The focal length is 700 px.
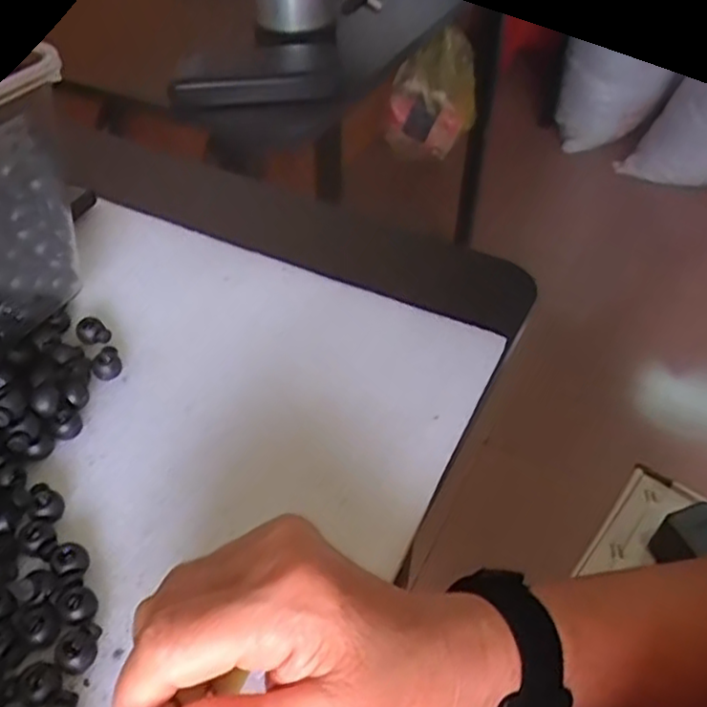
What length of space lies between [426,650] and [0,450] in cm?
21.5

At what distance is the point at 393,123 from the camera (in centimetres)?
119.8

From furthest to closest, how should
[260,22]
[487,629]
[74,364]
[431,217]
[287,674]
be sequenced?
[431,217] > [260,22] > [74,364] > [487,629] > [287,674]

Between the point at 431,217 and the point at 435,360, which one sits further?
the point at 431,217

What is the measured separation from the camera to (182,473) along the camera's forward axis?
34.5 cm

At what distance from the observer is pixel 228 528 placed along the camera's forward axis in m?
0.324

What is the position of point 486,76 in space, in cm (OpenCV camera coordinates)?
(21.0, -43.6, 110.5)

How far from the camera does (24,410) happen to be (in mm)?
335

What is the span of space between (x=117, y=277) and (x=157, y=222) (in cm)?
6.5

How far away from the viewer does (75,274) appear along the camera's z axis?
0.405m

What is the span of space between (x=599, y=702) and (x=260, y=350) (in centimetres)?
24.1

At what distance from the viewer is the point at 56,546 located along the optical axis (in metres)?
0.308

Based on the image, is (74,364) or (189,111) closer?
(74,364)

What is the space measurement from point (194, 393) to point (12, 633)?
145 millimetres

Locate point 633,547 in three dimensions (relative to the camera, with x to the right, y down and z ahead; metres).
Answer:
(0.267, 0.185, 0.668)

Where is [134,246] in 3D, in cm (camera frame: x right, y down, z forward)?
(-14.5, -7.1, 46.4)

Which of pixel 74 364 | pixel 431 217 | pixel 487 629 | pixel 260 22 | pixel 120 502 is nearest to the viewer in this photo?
pixel 487 629

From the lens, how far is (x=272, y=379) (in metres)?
0.385

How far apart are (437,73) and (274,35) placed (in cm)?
54.3

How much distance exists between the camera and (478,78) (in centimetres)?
112.2

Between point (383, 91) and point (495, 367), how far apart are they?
83.2 cm

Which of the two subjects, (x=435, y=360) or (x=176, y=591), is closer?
(x=176, y=591)

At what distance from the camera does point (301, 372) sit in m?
0.389
